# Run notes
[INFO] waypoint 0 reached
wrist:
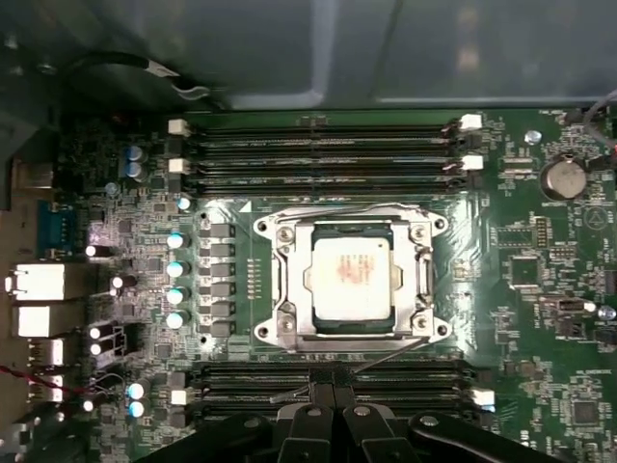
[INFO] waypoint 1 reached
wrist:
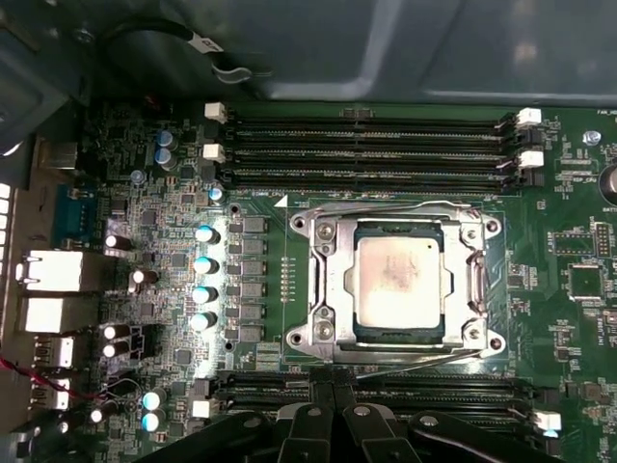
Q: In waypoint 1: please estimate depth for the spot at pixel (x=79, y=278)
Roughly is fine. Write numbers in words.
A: Sixteen centimetres.
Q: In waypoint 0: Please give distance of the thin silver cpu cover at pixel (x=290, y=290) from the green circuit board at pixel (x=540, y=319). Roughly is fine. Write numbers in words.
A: Thirteen centimetres.
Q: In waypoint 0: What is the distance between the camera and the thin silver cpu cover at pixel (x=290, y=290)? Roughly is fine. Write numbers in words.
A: Twenty centimetres.
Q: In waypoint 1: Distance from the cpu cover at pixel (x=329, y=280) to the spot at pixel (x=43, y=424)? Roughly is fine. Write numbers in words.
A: Fourteen centimetres.
